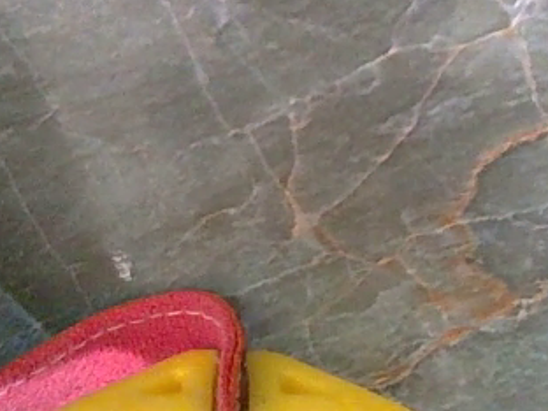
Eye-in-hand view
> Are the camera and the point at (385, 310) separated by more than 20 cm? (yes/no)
No.
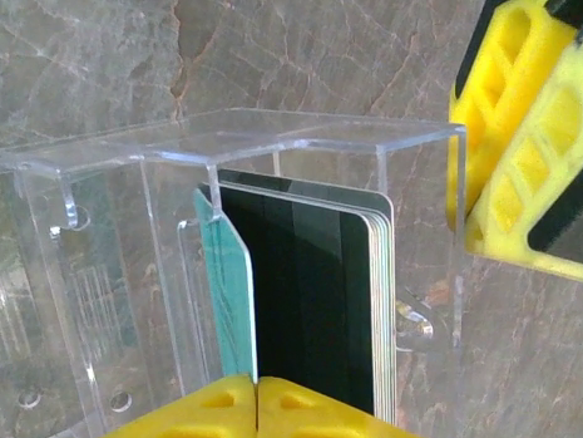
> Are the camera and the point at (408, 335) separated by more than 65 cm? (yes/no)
No.
